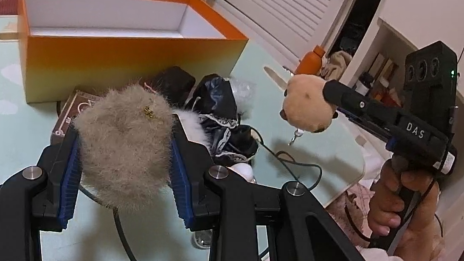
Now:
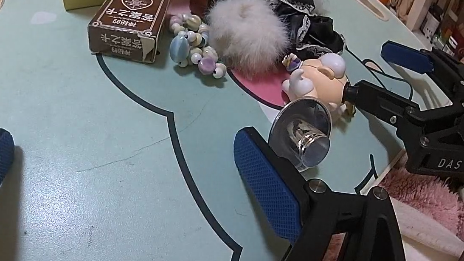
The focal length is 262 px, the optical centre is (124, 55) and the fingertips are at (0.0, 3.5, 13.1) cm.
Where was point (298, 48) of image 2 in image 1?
[217, 154]
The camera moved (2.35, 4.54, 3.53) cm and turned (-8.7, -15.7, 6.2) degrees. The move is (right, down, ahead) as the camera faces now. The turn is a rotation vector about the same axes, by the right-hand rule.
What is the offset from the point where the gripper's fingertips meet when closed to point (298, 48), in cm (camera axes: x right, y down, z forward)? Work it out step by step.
Same point in image 1: (217, 154)
Lens distortion: too large to triangulate
Depth ≈ 13.6 cm
Right of the camera ≈ 10.7 cm
Down from the camera ≈ -0.5 cm
From the fingertips = (right, down, depth) - fingertips = (10.7, -0.5, 13.6) - (0.0, 3.5, 13.1) = (10.7, -4.0, 0.5) cm
Between the fingers? no
